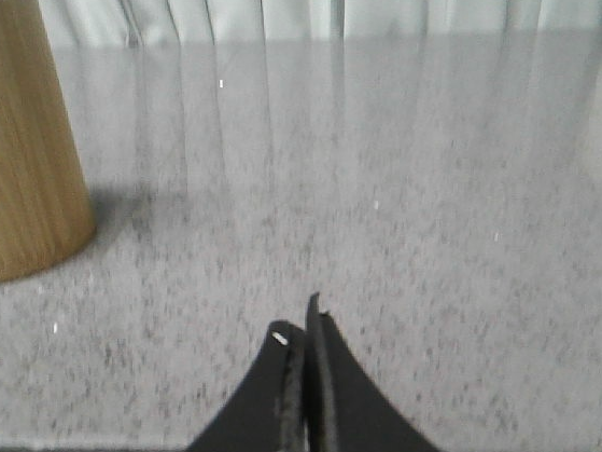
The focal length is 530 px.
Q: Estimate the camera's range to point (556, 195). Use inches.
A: 12.6
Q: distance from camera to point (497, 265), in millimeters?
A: 262
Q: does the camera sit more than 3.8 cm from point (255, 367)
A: Yep
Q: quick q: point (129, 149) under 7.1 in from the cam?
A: Nope
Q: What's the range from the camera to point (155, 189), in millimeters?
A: 351
